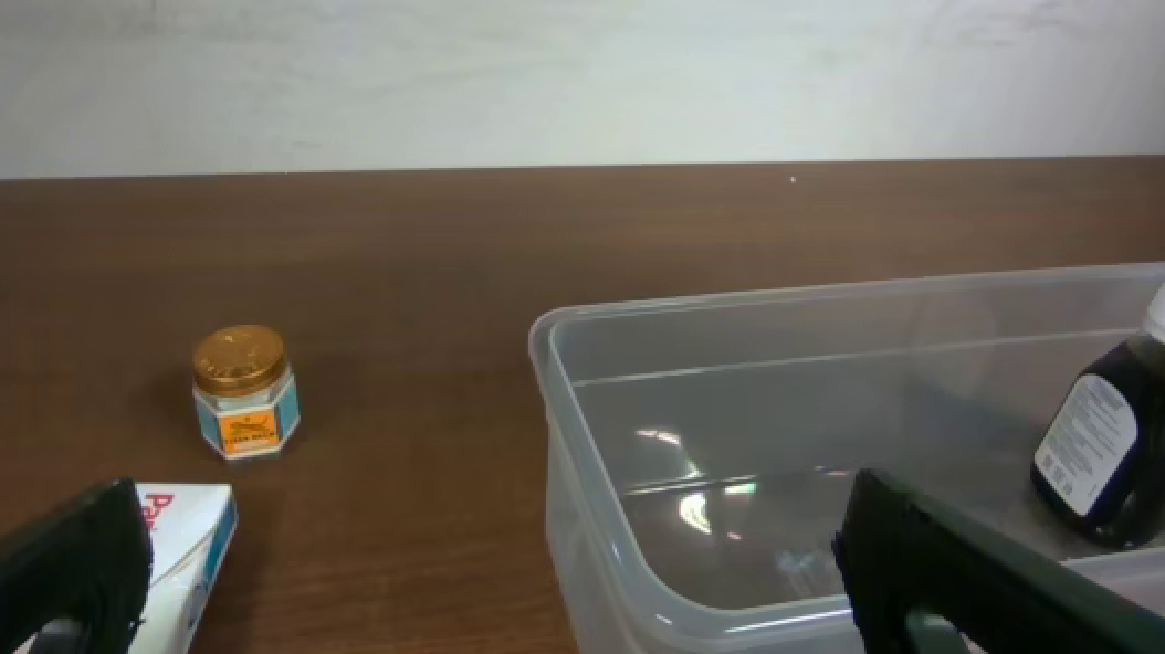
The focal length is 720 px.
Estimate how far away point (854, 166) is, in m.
0.674
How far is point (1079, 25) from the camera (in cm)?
66.0
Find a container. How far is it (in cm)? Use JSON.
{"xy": [728, 398], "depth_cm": 29.6}
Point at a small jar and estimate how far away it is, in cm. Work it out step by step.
Pixel: (246, 392)
Endpoints: (235, 328), (255, 457)
Apparent size = sqrt((255 - 235)^2 + (457 - 328)^2) = 131 px
True size: about 5.8 cm
Depth = focal length * true size / apparent size = 720 * 5.8 / 131 = 31.9 cm
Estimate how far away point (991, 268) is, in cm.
51.0
